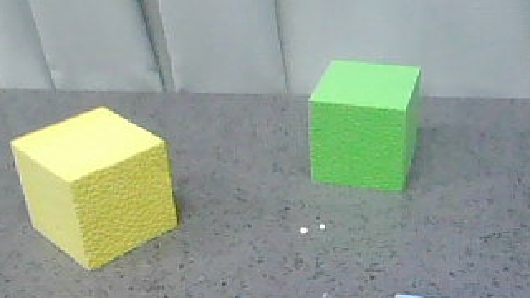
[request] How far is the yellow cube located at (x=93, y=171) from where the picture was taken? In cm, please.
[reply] 43.1
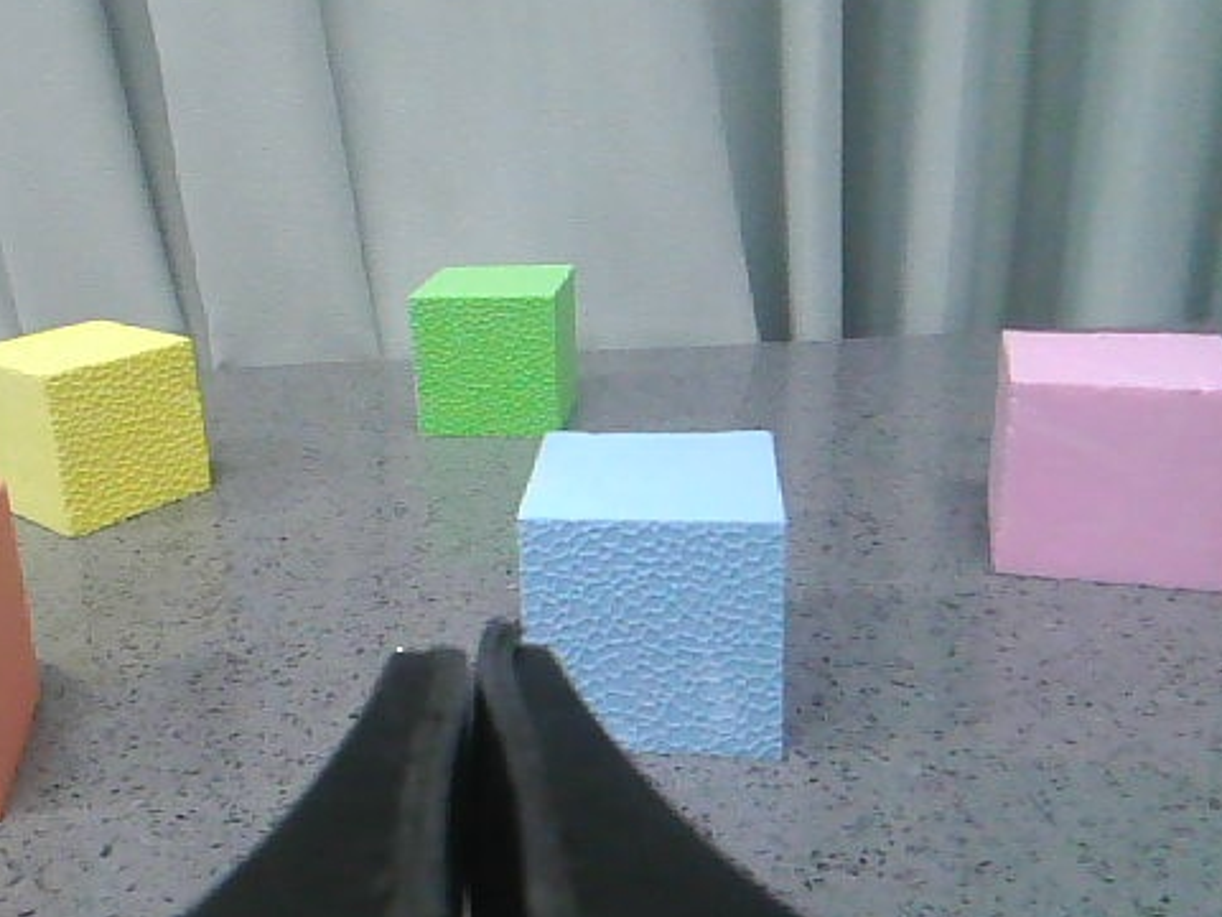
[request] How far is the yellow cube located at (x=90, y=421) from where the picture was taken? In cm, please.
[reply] 44.1
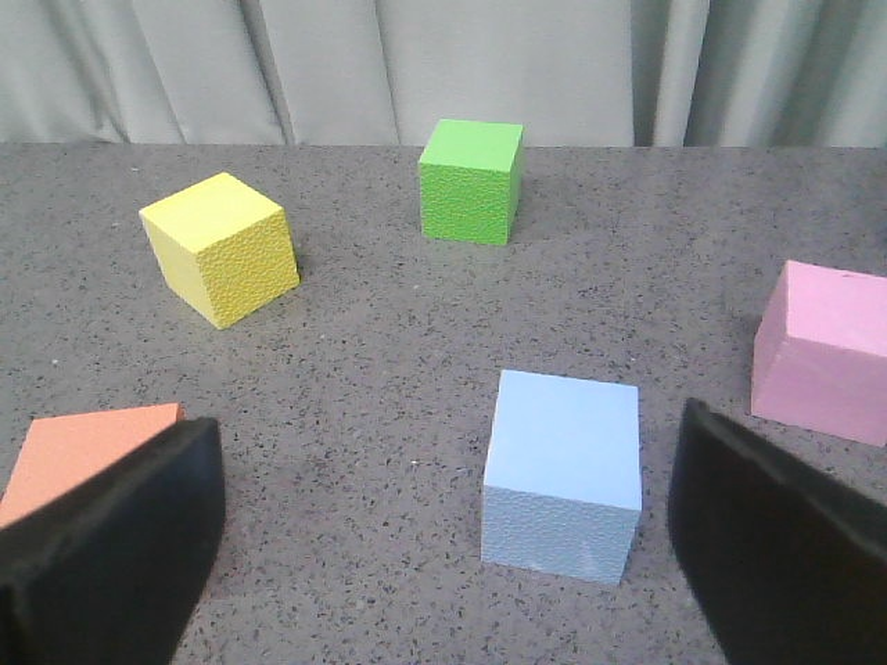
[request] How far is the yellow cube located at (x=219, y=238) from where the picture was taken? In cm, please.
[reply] 38.4
